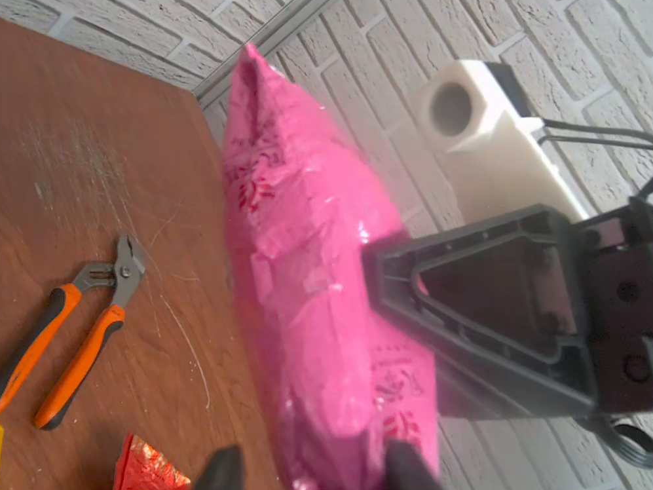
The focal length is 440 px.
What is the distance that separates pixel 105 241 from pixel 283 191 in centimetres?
37.1

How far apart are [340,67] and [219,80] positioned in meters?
0.215

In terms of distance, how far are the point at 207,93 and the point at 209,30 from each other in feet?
0.383

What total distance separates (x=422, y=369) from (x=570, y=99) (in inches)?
22.00

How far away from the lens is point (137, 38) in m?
0.592

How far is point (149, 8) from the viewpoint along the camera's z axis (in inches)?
21.91

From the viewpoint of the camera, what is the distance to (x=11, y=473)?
28.3cm

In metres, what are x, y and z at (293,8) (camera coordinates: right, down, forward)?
(-0.054, -0.360, 0.685)

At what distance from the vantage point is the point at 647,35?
53.3 centimetres

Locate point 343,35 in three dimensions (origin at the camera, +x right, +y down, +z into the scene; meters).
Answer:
(0.027, -0.316, 0.680)

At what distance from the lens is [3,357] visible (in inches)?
12.08

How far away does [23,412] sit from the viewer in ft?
0.995

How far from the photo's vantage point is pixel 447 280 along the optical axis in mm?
159

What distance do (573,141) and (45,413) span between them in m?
0.622

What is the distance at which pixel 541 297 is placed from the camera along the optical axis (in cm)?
15.9

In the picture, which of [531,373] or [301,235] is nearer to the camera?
[301,235]

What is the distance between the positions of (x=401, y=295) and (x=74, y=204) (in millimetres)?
385

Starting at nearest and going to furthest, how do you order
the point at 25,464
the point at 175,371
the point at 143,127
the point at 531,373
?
the point at 531,373 < the point at 25,464 < the point at 175,371 < the point at 143,127

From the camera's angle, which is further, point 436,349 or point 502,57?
point 502,57

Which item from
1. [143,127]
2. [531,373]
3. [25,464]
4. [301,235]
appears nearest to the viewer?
[301,235]

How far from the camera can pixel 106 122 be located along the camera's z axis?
507 mm

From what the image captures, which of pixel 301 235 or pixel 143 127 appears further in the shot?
pixel 143 127

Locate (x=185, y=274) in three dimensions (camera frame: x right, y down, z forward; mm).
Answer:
(-158, 29, 495)
